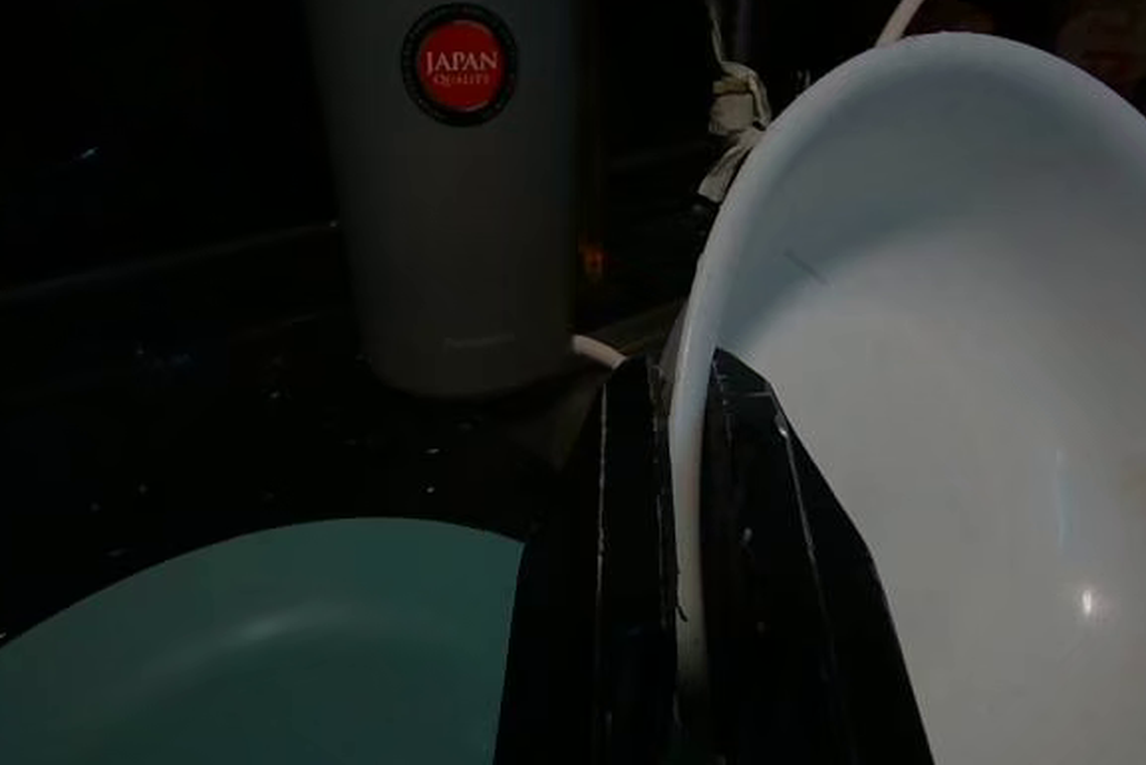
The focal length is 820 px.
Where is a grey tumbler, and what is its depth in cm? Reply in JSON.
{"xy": [443, 88], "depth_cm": 33.8}
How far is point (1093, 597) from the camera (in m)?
0.14
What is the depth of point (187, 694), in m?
0.24
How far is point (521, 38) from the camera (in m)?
0.34
